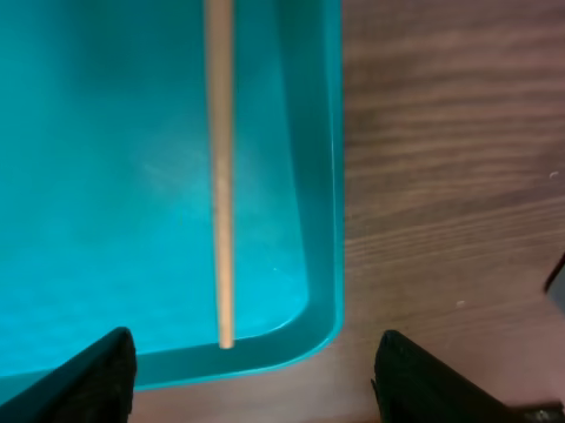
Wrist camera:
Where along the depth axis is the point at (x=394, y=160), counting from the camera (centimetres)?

14.6 centimeters.

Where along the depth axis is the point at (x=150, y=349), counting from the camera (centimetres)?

21.2 centimeters.

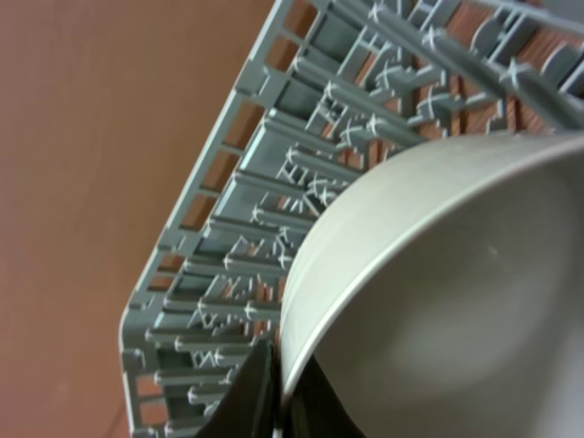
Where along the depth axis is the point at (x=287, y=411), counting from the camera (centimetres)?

7.2 centimeters.

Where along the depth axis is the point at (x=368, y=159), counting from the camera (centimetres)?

33.3 centimeters.

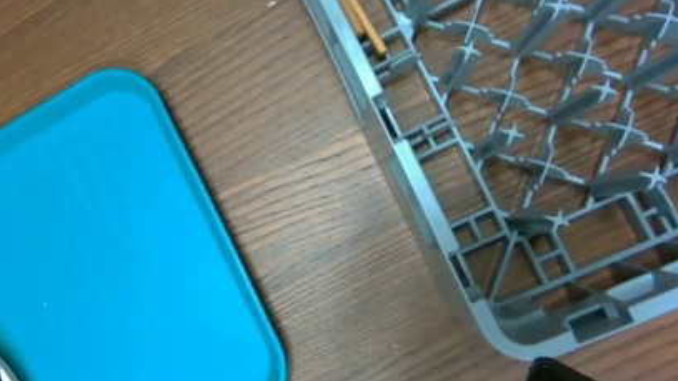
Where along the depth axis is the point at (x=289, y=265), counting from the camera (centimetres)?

41.3 centimeters.

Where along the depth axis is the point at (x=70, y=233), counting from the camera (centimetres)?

42.3 centimeters.

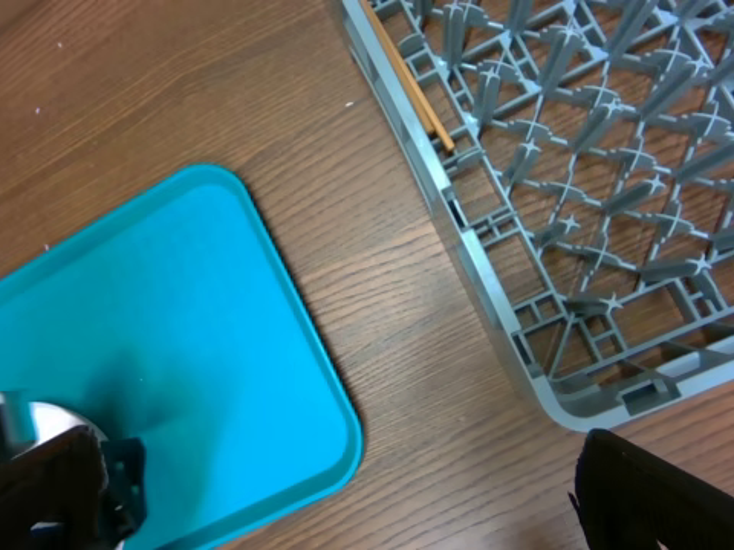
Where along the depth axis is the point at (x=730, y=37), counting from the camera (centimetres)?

37.1 centimeters.

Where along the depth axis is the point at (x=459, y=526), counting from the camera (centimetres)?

39.7 centimeters.

